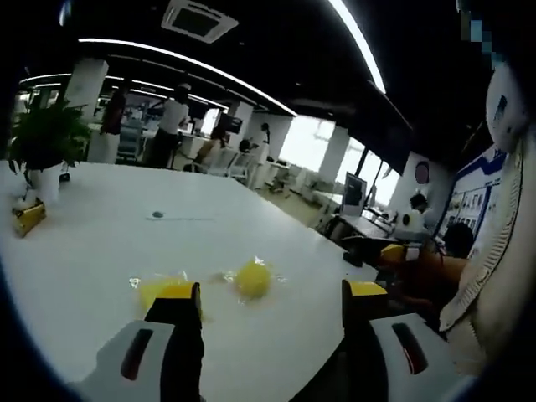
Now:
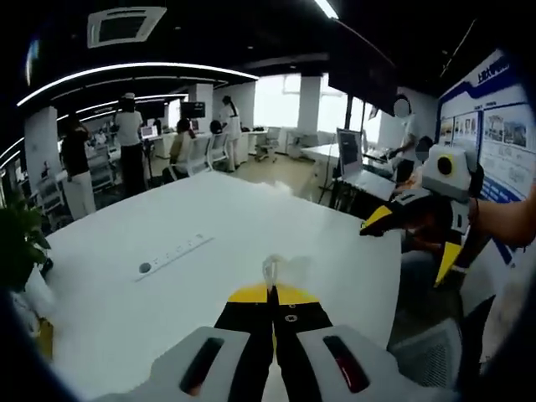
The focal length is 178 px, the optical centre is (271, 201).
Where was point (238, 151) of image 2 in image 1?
[257, 175]
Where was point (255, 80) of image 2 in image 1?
[293, 117]
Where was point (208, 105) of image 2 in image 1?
[244, 125]
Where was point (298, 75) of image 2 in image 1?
[333, 123]
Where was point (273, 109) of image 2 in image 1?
[301, 148]
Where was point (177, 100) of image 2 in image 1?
[217, 110]
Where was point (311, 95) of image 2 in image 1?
[340, 145]
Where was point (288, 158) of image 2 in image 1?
[300, 198]
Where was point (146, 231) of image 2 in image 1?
[166, 195]
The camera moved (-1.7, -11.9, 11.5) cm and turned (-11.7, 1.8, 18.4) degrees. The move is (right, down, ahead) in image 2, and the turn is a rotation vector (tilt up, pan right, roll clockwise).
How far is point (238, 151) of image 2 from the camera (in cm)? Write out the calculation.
In image 1: (257, 175)
Lens distortion: small
Without the rotation = (257, 175) rotated by (11.7, -1.8, -18.4) degrees = (237, 144)
Parallax in y = 144 - 151 = -7 px, too small to triangulate
Depth ~ 387.8 cm
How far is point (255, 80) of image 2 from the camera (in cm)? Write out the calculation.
In image 1: (293, 117)
Lens distortion: too large to triangulate
Depth ~ 492.0 cm
